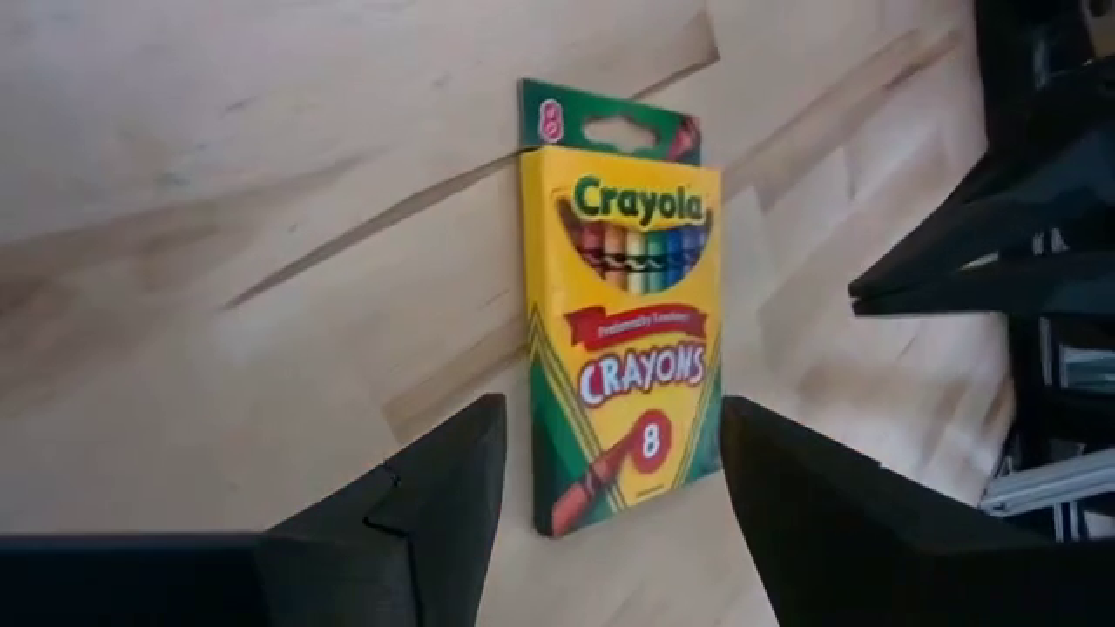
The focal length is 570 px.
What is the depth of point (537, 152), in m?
0.14
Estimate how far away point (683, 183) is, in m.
0.16
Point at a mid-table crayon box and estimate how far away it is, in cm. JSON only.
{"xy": [621, 209], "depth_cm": 14.8}
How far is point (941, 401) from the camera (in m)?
0.34
